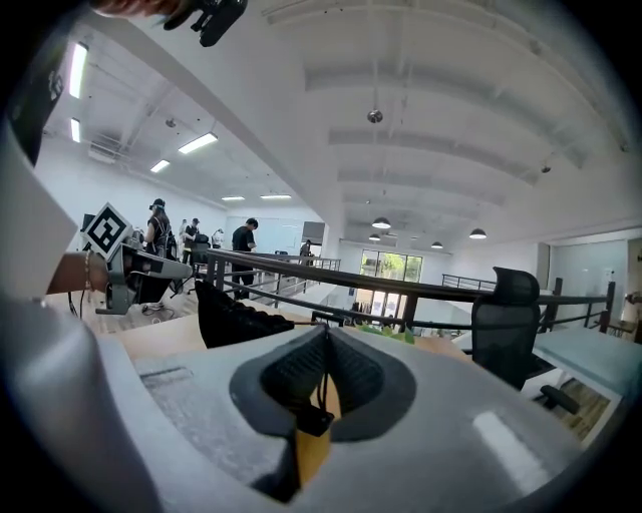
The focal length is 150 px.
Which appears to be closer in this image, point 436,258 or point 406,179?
point 406,179

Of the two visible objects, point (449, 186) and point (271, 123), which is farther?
point (449, 186)

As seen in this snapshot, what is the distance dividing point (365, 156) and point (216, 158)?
412.9 cm

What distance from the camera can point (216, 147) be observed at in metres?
2.926

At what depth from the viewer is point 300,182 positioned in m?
2.377

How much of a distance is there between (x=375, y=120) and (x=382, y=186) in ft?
9.680

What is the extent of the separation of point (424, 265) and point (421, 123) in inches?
212.77

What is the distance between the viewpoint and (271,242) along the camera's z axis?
17.769ft

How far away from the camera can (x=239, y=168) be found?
393.3cm

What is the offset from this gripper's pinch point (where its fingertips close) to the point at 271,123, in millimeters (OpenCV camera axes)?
(-608, -1503, 1257)

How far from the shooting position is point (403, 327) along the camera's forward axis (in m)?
0.741

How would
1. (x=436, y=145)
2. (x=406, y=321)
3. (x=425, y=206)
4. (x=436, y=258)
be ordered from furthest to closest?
1. (x=436, y=258)
2. (x=425, y=206)
3. (x=436, y=145)
4. (x=406, y=321)

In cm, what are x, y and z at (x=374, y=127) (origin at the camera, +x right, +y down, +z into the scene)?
(96.7, -244.3, 242.2)

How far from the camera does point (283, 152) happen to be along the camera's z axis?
1738 millimetres

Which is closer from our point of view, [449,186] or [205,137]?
[205,137]

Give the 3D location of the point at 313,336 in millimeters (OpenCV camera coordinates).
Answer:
(-8, 54, 88)

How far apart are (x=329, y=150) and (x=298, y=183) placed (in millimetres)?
1737

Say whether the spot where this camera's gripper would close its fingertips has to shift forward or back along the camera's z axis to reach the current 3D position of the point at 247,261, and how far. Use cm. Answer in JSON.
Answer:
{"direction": "forward", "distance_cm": 90.5}

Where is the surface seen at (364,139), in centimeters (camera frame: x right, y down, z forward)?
(84.7, -243.0, 280.4)

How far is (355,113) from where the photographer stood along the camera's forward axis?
2180 millimetres

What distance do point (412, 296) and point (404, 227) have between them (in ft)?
19.885

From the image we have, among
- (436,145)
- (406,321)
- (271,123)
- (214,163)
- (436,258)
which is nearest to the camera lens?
(406,321)

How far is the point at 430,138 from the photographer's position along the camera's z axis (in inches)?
90.31

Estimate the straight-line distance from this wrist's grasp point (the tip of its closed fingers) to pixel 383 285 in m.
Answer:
0.778

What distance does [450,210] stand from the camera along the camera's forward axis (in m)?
4.373

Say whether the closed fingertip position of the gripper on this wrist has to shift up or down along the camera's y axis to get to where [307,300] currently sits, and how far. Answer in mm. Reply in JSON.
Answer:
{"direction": "down", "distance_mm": 1062}

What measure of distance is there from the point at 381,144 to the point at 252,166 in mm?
3546
